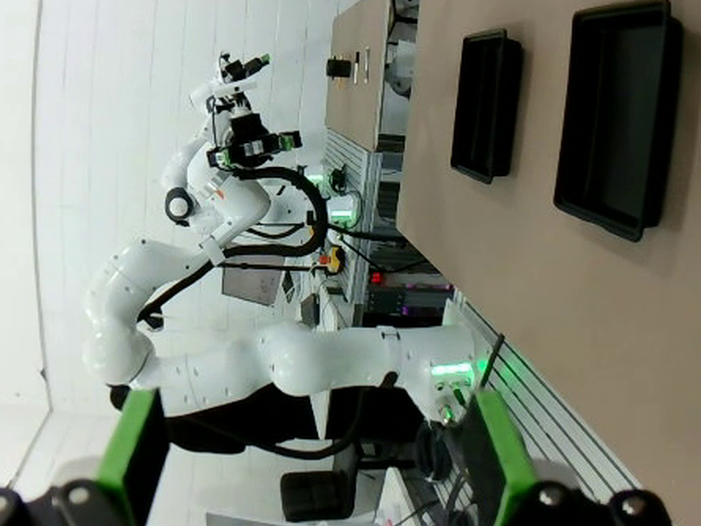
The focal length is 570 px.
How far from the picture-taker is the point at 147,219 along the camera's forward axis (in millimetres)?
3400

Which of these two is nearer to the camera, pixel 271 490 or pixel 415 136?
pixel 415 136

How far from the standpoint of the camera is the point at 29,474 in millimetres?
2808

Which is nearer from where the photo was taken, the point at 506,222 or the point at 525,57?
the point at 525,57

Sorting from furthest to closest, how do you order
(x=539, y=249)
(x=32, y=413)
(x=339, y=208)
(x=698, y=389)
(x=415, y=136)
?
(x=32, y=413)
(x=339, y=208)
(x=415, y=136)
(x=539, y=249)
(x=698, y=389)

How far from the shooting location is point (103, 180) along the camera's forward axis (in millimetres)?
3280

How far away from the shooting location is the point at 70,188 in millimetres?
3244

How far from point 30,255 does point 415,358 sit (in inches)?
125.22

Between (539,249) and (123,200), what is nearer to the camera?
(539,249)

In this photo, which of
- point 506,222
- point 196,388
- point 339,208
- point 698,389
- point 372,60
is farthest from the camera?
point 339,208

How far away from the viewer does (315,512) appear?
282.2cm

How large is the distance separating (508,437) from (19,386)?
13.832 ft

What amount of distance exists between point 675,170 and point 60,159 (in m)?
3.53

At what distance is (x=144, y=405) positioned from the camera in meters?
0.12

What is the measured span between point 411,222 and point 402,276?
141.4 centimetres

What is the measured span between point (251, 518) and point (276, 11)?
3.03 metres

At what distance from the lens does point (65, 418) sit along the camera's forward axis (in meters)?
3.46

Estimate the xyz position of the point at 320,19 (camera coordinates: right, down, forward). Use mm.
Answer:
(-173, -1541, 3340)

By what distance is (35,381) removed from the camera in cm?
349.8

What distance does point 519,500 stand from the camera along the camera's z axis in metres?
0.10

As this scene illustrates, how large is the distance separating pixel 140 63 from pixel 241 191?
2.67 meters

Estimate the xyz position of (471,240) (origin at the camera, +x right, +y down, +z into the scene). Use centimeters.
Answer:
(17.1, -3.1, 78.2)

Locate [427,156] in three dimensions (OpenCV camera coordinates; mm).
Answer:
(136, -185, 969)
